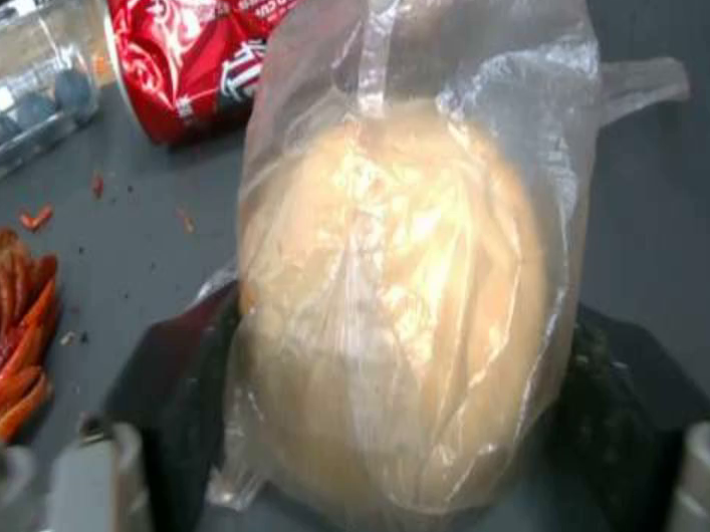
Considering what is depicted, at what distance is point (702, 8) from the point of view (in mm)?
197

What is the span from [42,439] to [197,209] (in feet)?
0.270

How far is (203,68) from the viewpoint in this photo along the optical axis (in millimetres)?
193

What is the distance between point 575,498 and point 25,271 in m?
0.175

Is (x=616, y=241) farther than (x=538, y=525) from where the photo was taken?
Yes

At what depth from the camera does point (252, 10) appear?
0.198 meters

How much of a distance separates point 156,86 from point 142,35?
0.015 metres

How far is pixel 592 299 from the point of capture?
0.135 meters

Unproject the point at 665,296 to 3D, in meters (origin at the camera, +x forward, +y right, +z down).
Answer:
(0.131, 0.083, 0.006)

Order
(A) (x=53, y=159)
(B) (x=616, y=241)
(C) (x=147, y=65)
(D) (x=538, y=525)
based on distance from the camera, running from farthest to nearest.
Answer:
(A) (x=53, y=159), (C) (x=147, y=65), (B) (x=616, y=241), (D) (x=538, y=525)

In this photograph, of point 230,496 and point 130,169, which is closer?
point 230,496

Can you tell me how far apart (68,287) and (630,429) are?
0.188m

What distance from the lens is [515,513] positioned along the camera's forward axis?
0.109 m

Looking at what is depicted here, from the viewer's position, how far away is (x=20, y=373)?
14.7cm

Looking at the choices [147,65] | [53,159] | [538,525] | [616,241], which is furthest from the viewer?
[53,159]

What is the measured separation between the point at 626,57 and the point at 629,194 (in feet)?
0.200

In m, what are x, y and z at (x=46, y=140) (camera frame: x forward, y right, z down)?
(0.243, -0.157, -0.048)

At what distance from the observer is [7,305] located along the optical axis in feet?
0.505

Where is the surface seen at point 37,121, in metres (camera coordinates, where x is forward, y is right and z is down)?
(0.242, -0.161, -0.055)

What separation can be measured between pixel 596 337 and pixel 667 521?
3.1cm

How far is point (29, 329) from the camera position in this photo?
0.154 m

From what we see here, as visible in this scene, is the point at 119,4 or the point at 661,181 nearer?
the point at 661,181

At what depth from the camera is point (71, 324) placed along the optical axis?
0.563 ft
